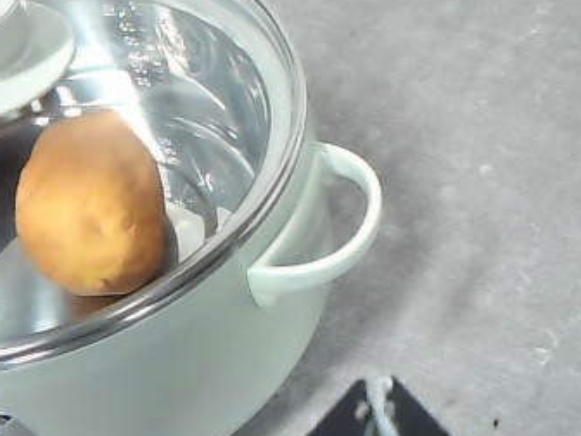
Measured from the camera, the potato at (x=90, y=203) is 34.5cm away.
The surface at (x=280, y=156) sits 30.6cm from the camera.
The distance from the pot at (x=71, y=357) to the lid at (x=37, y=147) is 13.1cm.
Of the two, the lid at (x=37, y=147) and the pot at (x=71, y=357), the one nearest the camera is the pot.
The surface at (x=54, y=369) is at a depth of 26.9cm.
